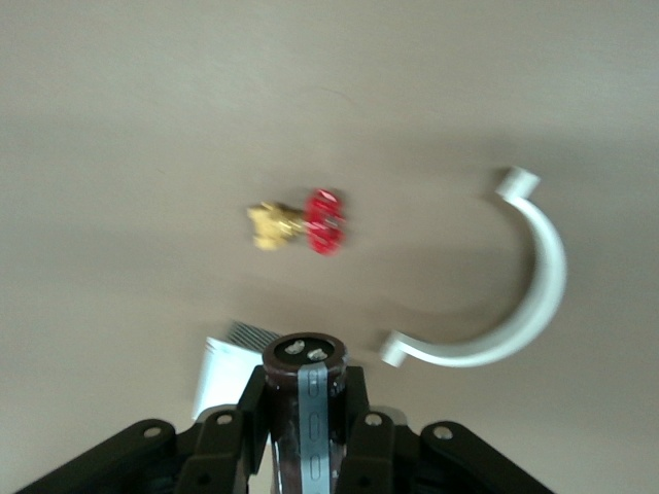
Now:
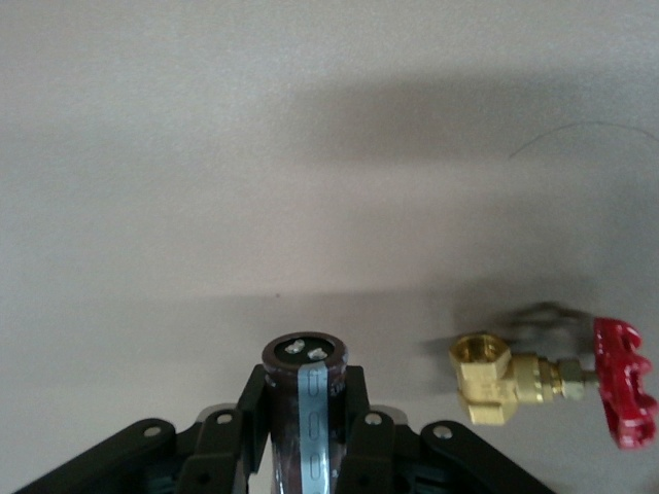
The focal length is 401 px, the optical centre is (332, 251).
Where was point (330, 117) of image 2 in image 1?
[189, 70]
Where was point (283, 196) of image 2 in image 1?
[163, 111]
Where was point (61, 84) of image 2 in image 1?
[40, 31]
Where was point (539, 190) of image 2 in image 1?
[296, 121]
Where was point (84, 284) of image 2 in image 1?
[44, 154]
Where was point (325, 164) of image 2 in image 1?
[186, 95]
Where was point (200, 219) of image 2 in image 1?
[116, 120]
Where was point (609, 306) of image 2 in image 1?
[336, 191]
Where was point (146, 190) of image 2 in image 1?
[86, 100]
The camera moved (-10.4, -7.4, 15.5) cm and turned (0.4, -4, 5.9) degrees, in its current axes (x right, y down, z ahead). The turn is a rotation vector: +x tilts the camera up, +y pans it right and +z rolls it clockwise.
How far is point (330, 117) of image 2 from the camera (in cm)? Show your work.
Same point in image 1: (189, 70)
Lens distortion: small
With the camera's turn undone = (189, 70) rotated by (-0.4, 4, -5.9) degrees = (203, 91)
Disparity in x = 203 - 330 = -127 px
Pixels from centre = 203 - 332 = -129 px
Depth = (focal length · move right - pixels from centre · move ahead) / disparity = (401 · (-10.4) - (-129) · 15.5) / (-127) = (-4170.4 - (-1999.5)) / (-127) = -2170.9 / (-127) = 17.1 cm
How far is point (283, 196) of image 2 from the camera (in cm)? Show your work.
Same point in image 1: (163, 111)
Lens distortion: small
With the camera's turn undone = (163, 111) rotated by (-0.4, 4, -5.9) degrees = (183, 134)
Disparity in x = 183 - 283 = -100 px
Pixels from centre = 183 - 332 = -149 px
Depth = (focal length · move right - pixels from centre · move ahead) / disparity = (401 · (-10.4) - (-149) · 15.5) / (-100) = (-4170.4 - (-2309.5)) / (-100) = -1860.9 / (-100) = 18.6 cm
